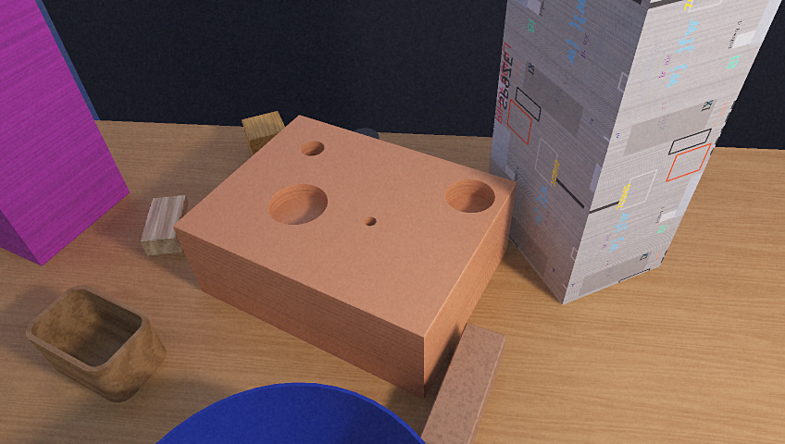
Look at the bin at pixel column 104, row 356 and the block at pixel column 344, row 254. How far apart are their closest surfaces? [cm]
Around 4.9 centimeters
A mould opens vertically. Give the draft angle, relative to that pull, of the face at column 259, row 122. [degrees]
Around 90°
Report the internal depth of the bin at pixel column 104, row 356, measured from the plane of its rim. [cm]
Around 3.6 centimeters
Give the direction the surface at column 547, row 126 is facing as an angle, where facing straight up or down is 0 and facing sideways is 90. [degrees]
Around 90°
